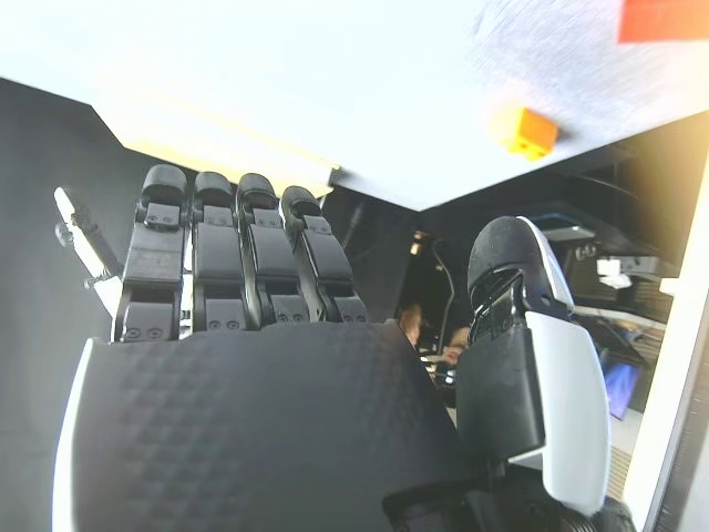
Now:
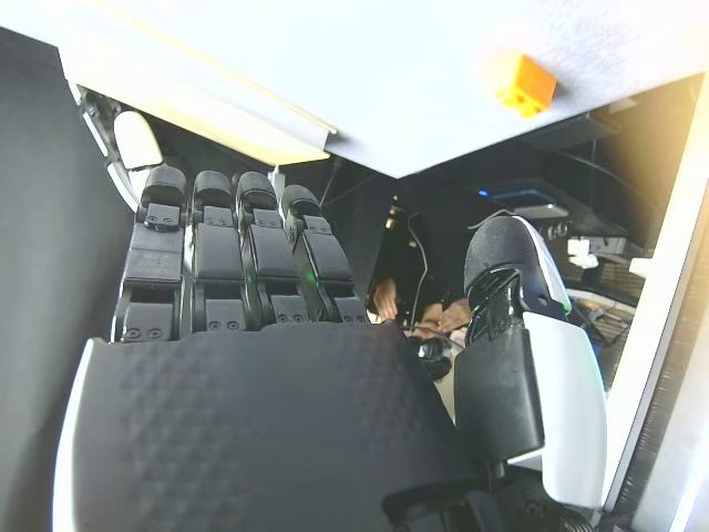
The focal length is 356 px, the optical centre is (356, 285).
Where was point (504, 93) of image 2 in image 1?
[507, 142]
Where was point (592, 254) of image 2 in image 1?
[623, 273]
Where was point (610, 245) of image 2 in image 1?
[642, 264]
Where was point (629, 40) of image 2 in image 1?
[619, 93]
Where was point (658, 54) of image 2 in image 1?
[647, 103]
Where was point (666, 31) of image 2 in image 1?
[651, 85]
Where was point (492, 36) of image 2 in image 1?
[494, 93]
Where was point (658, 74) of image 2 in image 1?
[651, 119]
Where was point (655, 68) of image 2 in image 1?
[647, 114]
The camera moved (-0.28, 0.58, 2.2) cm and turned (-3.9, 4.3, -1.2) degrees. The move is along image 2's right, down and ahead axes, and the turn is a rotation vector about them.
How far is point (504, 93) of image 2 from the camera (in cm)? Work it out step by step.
Match in image 1: (507, 142)
Lens distortion: small
With the camera's turn undone = (507, 142) rotated by (3.9, -4.3, 1.2) degrees = (483, 121)
Parallax in y = 121 - 93 = 28 px
Pixels from centre = 121 - 285 = -164 px
Depth = (focal length * move down - pixels from centre * move ahead) / parallax = (356 * 0.58 - (-164) * 2.2) / 28 = (206.48 - (-360.8)) / 28 = 567.28 / 28 = 20.3 cm
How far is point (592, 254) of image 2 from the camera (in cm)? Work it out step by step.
Match in image 1: (623, 273)
Lens distortion: too large to triangulate
Depth by eye ≈ 94.5 cm
